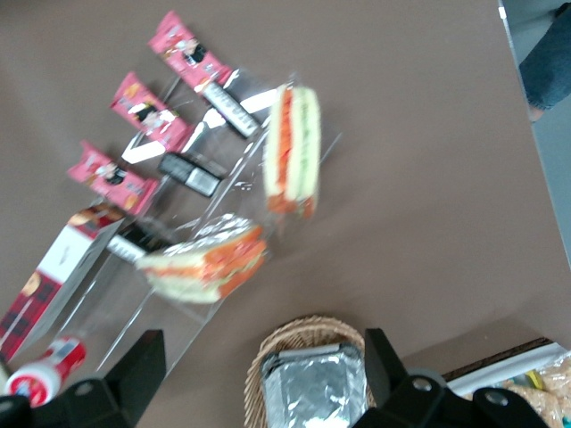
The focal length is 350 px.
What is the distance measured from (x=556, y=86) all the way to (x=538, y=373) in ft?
2.83

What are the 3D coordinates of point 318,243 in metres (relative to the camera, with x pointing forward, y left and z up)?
(0.575, -0.049, -0.049)

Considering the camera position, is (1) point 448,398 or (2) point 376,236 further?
(2) point 376,236

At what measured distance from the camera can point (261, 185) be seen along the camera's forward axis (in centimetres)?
55.5

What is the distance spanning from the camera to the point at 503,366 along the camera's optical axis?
58.2 centimetres

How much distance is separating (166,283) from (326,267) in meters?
0.28

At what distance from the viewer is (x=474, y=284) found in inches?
23.37

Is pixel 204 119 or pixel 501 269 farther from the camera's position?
pixel 501 269

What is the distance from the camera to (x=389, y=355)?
11.4 cm

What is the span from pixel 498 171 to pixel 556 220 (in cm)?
13.8

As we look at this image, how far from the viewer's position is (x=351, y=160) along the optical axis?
55.5cm

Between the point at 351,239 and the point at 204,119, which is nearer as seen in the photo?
the point at 204,119

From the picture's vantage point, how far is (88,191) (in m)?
0.55

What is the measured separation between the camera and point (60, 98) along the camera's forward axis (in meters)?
0.53

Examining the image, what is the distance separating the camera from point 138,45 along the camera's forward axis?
1.699 feet

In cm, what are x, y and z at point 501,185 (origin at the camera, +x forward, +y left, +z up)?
(56.8, -35.4, 4.8)

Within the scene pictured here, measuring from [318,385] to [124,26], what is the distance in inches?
25.18
